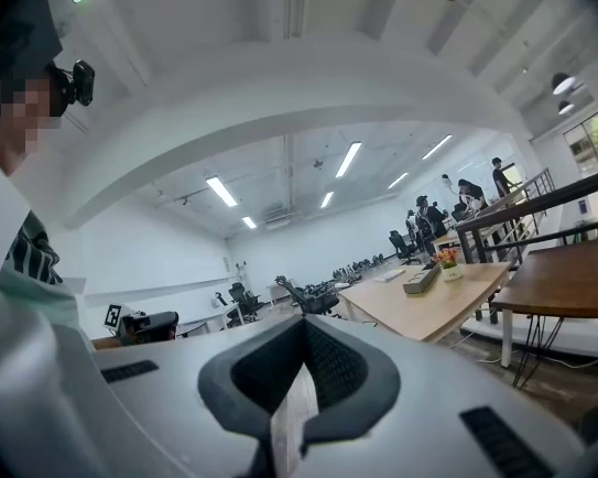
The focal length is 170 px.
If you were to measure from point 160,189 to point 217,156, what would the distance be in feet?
4.01

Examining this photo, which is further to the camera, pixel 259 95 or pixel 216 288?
pixel 216 288

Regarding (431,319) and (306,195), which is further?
(306,195)

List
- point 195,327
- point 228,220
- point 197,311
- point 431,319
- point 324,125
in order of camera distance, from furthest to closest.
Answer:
point 228,220, point 197,311, point 195,327, point 324,125, point 431,319

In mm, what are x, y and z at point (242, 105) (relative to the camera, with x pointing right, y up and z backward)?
(-414, 963, -972)

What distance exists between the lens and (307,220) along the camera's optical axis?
6301 mm

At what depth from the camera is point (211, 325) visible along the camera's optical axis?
3767 millimetres

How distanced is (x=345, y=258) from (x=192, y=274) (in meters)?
5.07

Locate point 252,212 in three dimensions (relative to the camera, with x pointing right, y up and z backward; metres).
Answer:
(-1.643, 0.953, -5.734)

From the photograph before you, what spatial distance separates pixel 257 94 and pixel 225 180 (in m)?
2.82

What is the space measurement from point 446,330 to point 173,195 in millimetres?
4213

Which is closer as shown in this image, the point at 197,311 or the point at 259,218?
the point at 197,311

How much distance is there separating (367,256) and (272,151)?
5.08 meters

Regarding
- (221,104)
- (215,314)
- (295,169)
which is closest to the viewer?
(221,104)

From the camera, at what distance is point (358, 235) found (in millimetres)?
6251

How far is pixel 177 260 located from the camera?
10.452 ft

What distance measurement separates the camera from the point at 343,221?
628.8cm

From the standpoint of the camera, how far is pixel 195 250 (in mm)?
4038

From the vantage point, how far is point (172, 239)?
10.386 ft

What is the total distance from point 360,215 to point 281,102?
5.91 m

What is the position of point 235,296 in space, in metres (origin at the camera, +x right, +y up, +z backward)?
(-1.535, -1.388, -3.749)

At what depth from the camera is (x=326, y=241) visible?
624.7 centimetres

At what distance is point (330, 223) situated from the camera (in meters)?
6.29
